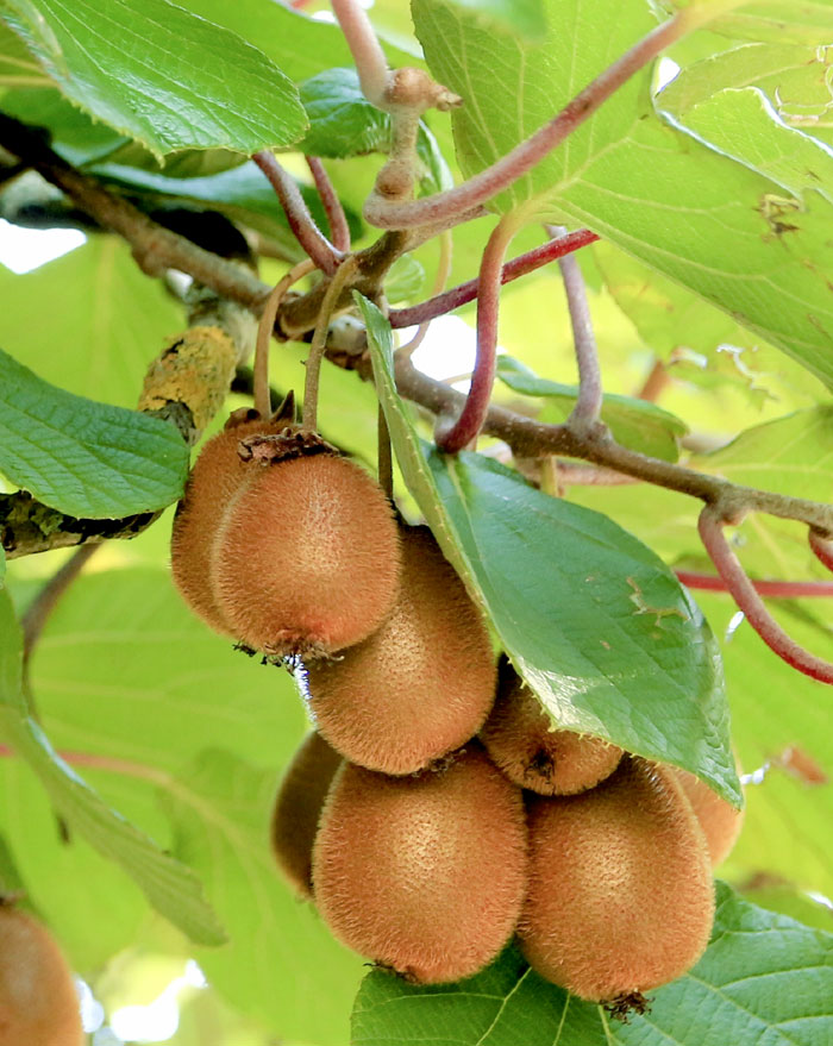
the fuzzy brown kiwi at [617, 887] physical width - 0.046m.
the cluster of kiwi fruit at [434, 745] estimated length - 0.170m.
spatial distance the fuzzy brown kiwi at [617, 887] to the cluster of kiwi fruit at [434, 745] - 0.059m.
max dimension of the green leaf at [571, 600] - 0.160m.
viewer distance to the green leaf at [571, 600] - 0.477m.
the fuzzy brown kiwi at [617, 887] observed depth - 0.455m.
